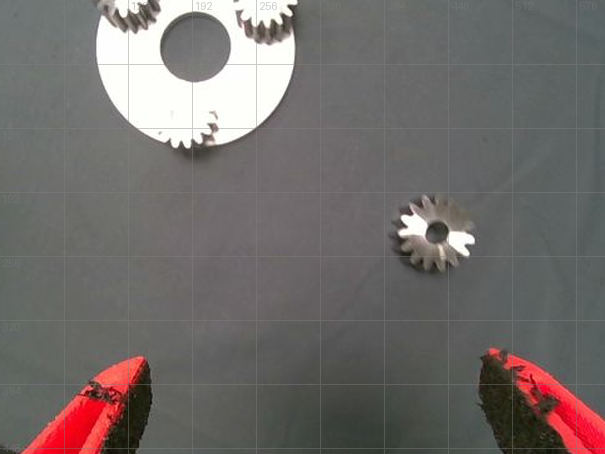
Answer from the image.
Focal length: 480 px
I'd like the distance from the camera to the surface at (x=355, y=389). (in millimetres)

348mm

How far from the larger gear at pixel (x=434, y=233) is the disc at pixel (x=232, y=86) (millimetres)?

176mm

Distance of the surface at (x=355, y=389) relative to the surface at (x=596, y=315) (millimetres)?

187mm

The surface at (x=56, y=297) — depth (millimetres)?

334mm

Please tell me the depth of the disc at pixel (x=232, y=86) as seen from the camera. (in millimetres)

338mm

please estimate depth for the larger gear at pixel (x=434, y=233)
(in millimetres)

347mm

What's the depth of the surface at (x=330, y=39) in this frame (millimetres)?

351mm

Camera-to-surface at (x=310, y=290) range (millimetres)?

347mm

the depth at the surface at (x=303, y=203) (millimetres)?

347mm

